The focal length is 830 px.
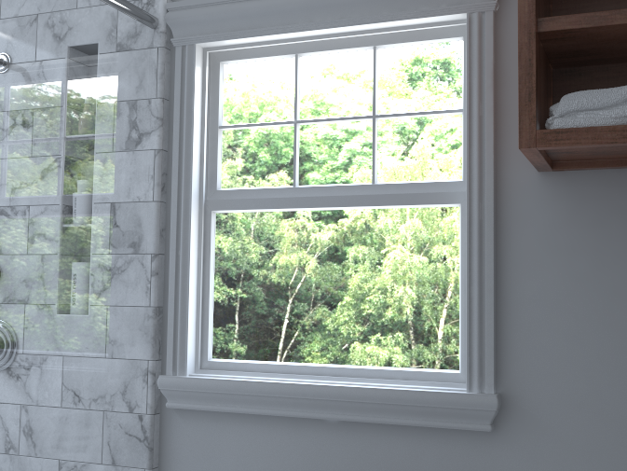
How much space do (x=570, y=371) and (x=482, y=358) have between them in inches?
8.8

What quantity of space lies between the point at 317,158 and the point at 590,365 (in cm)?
1357

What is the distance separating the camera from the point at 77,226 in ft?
17.6

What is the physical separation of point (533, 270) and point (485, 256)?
5.0 inches

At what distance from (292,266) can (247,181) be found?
186 centimetres

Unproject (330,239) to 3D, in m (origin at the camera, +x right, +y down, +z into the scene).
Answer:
(0.31, 0.07, 15.03)

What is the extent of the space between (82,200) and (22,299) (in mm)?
874

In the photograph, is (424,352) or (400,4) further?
(424,352)

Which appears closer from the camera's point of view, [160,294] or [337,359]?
[160,294]

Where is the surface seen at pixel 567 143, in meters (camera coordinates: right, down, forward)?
(0.55, -0.20, 1.79)

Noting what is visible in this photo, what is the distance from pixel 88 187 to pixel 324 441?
3.72 meters

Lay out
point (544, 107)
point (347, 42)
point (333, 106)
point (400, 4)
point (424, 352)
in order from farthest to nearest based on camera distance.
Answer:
1. point (333, 106)
2. point (424, 352)
3. point (347, 42)
4. point (400, 4)
5. point (544, 107)

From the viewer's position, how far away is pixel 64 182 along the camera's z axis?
548cm

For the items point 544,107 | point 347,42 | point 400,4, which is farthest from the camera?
point 347,42

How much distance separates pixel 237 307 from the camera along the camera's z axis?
14873 millimetres

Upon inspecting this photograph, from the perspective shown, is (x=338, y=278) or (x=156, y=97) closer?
(x=156, y=97)

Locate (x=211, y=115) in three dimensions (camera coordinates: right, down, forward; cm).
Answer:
(-33, -38, 263)

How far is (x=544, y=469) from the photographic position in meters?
2.10

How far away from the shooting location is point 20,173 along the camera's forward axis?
5.33 m

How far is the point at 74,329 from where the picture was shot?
498 cm

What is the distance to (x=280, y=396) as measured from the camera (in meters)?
2.34

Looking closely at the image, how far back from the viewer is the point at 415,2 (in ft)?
7.52

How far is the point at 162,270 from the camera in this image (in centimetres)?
256
